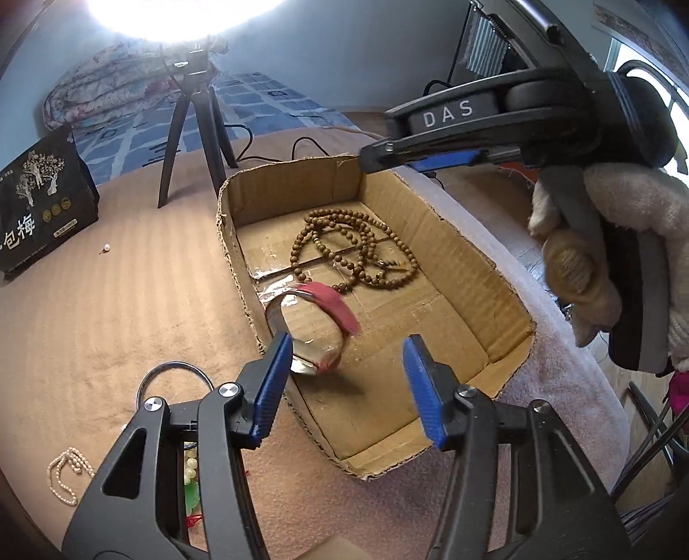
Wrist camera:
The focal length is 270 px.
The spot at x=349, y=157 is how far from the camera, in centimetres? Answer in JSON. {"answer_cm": 27.2}
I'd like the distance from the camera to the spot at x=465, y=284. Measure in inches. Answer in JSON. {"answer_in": 8.4}
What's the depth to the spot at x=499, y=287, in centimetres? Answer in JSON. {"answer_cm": 18.5}
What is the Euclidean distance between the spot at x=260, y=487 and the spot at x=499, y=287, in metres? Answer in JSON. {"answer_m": 0.226}
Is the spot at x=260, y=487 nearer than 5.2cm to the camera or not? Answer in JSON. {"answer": false}
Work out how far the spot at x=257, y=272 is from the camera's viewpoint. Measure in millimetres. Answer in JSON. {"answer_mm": 224}
